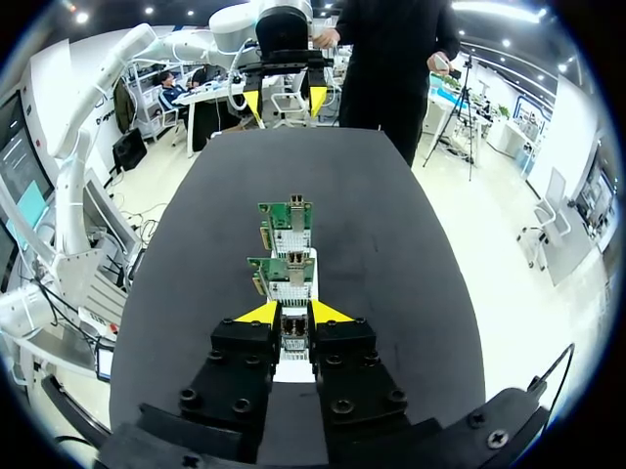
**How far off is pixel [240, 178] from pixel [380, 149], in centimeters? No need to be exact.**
Roughly 44 centimeters

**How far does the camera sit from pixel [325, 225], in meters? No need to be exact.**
Roughly 0.41 meters

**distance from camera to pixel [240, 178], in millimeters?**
Roughly 519 millimeters

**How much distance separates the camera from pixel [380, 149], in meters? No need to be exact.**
Roughly 0.59 meters

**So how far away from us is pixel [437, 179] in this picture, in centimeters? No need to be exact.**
Roughly 181 centimeters

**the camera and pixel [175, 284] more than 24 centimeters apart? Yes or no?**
Yes

